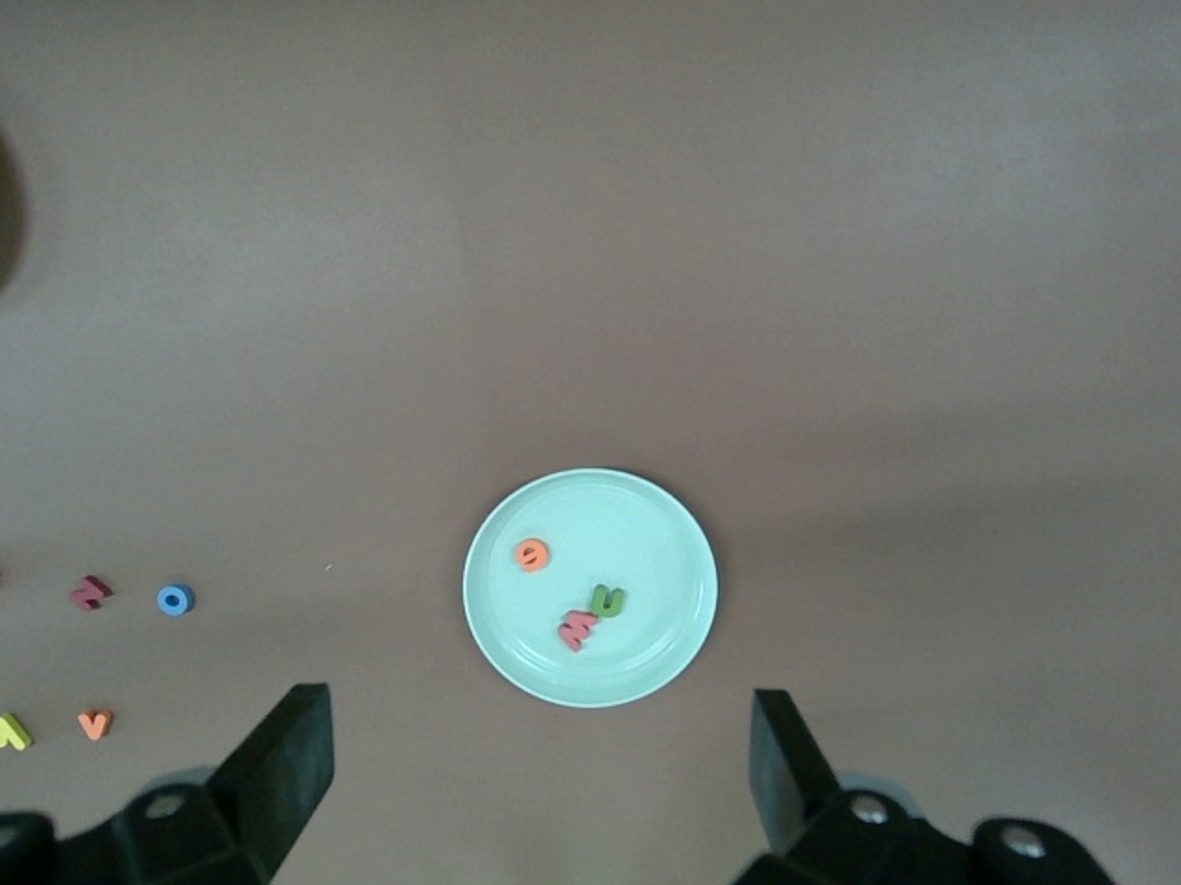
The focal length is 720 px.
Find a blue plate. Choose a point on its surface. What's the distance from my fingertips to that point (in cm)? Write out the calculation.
Where the fingertips would meet: at (547, 705), depth ≈ 16.4 cm
Blue plate: at (613, 530), depth ≈ 56.7 cm
Forward = object depth − fingertip depth = 56.7 − 16.4 = 40.3 cm
Right of the fingertips ≈ 2.6 cm
Down from the fingertips ≈ 0.7 cm
Straight-line distance = √(forward² + right² + down²) = √(40.3² + 2.6² + 0.7²) = 40.4 cm
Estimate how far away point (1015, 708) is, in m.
0.598
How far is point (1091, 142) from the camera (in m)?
0.516
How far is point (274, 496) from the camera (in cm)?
57.1
